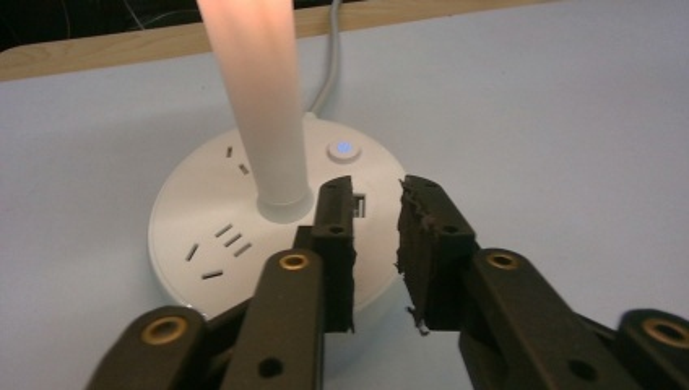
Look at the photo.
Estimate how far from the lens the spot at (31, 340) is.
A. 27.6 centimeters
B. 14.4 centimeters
B. 14.4 centimeters
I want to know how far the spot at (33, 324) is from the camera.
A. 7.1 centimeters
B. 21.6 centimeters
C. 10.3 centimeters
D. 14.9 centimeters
D. 14.9 centimeters
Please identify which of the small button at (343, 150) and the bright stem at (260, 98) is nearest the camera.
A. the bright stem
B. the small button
A. the bright stem
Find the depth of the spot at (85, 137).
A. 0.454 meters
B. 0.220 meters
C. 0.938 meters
B. 0.220 meters
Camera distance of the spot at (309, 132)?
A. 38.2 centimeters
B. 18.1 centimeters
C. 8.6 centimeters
B. 18.1 centimeters
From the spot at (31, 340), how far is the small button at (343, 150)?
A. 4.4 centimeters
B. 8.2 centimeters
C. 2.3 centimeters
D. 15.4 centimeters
D. 15.4 centimeters
